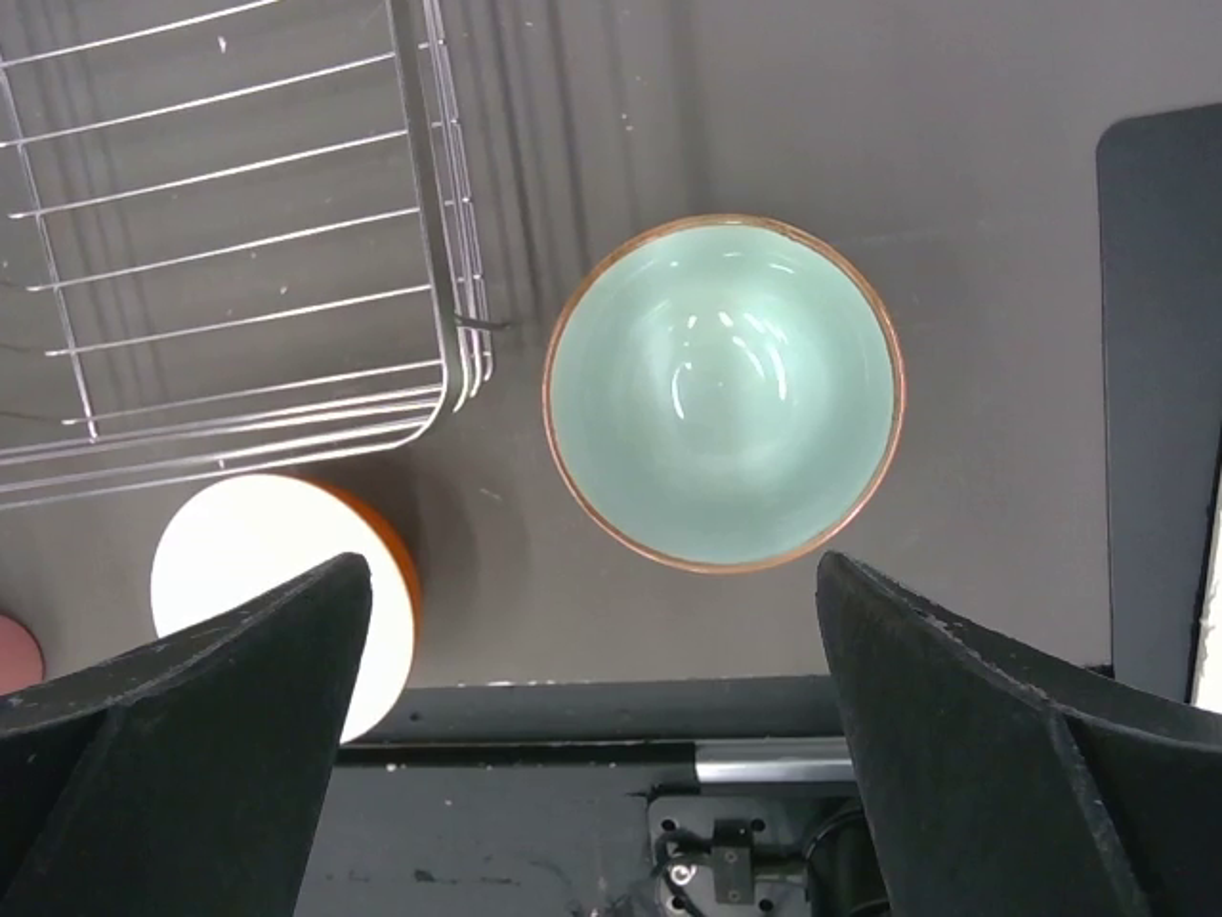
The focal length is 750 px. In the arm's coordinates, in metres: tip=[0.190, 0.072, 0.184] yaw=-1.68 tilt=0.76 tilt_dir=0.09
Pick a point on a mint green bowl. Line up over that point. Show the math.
Mint green bowl: at (722, 381)
Going straight down, the gripper lands at: (670, 467)
Offset right in the picture ~ 0.019 m
Offset up in the picture ~ 0.034 m
Picture right, in the arm's axes = (cos(yaw), sin(yaw)) = (cos(-1.68), sin(-1.68)) = (-0.109, -0.994)
Picture up, in the arm's axes = (-sin(yaw), cos(yaw)) = (0.994, -0.109)
Move = offset right * picture right + offset up * picture up = 0.019 * (-0.109, -0.994) + 0.034 * (0.994, -0.109) = (0.032, -0.023) m
Goal = tip + move = (0.190, 0.072) + (0.032, -0.023) = (0.222, 0.049) m
Distance to move = sqrt(0.032**2 + (-0.023)**2) = 0.039 m
Lined up to begin with (within 0.02 m)? 0.039 >= 0.02, so no
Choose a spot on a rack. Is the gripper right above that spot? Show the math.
Rack: at (243, 276)
Going straight down, the gripper lands at: (670, 467)
Offset right in the picture ~ -0.196 m
Offset up in the picture ~ 0.080 m
Picture right, in the arm's axes = (cos(yaw), sin(yaw)) = (cos(-1.68), sin(-1.68)) = (-0.109, -0.994)
Picture up, in the arm's axes = (-sin(yaw), cos(yaw)) = (0.994, -0.109)
Move = offset right * picture right + offset up * picture up = -0.196 * (-0.109, -0.994) + 0.080 * (0.994, -0.109) = (0.101, 0.186) m
Goal = tip + move = (0.190, 0.072) + (0.101, 0.186) = (0.291, 0.258) m
Distance to move = sqrt(0.101**2 + 0.186**2) = 0.212 m
Lined up (within 0.02 m)? 0.212 >= 0.02, so no
